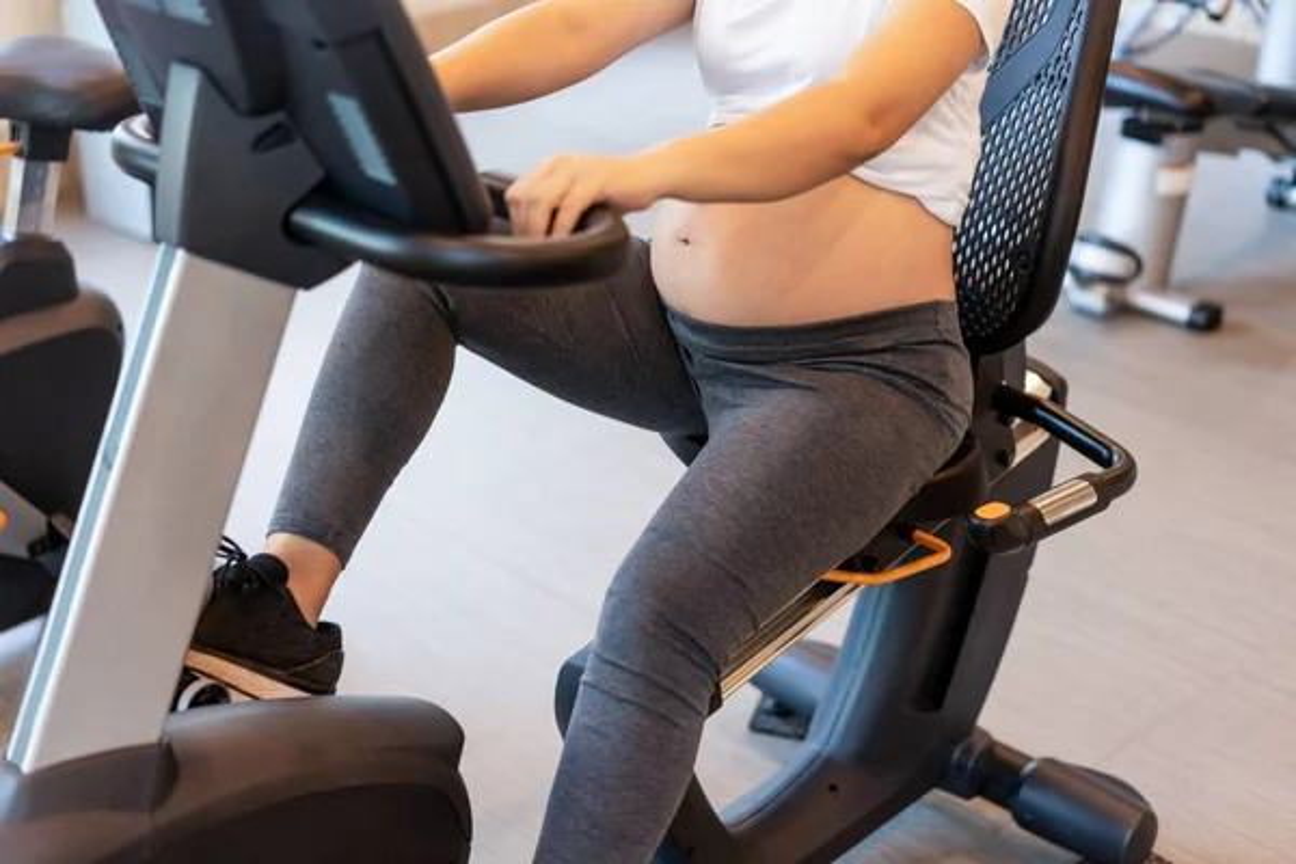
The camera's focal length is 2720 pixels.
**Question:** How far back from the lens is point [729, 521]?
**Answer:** 8.9 feet

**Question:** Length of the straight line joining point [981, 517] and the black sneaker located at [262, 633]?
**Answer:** 2.6 feet

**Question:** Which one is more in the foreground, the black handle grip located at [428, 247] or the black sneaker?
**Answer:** The black handle grip

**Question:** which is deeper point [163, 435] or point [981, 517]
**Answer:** Point [981, 517]

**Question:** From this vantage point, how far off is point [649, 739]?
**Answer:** 8.8 feet

